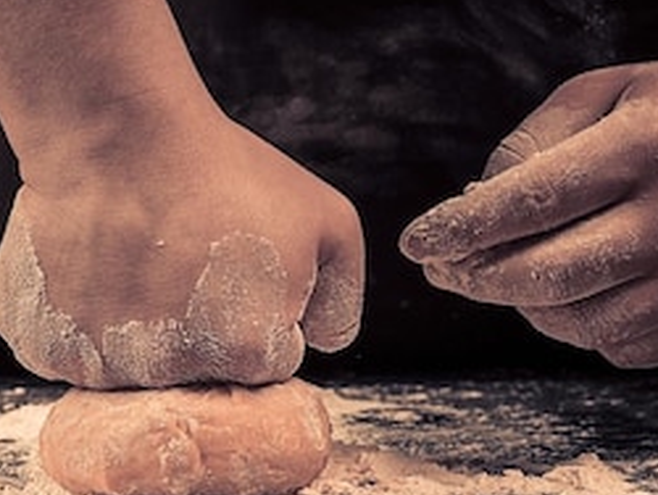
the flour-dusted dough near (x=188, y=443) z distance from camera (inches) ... 33
